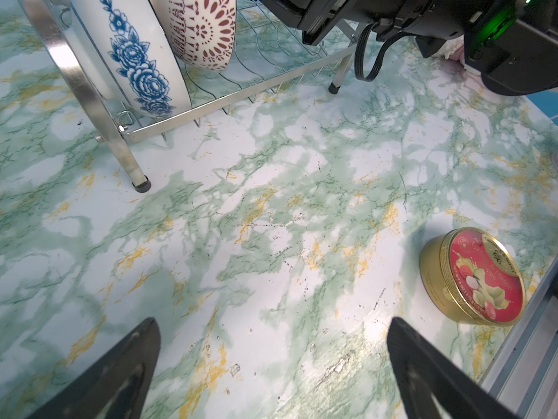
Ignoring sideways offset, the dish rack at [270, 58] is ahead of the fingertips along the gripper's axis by 37 cm.
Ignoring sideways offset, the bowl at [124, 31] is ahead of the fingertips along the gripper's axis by 12 cm.
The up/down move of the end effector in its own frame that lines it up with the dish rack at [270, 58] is 10 cm up.
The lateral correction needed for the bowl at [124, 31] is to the left.
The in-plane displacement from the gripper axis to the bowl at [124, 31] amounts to 9 cm left and 11 cm up.
